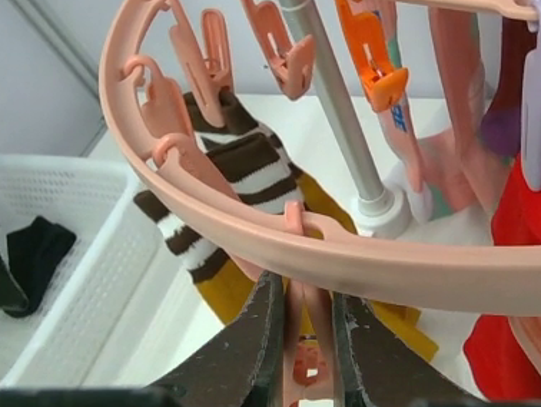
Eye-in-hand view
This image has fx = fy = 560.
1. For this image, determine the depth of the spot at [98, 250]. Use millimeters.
551 mm.
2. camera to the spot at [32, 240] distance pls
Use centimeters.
73.7 cm.
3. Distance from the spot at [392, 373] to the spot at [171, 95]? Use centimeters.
17.9 cm.
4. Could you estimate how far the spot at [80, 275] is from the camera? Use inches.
21.2 in.
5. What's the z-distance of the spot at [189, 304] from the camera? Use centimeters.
59.8 cm.
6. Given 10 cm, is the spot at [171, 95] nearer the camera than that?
No.
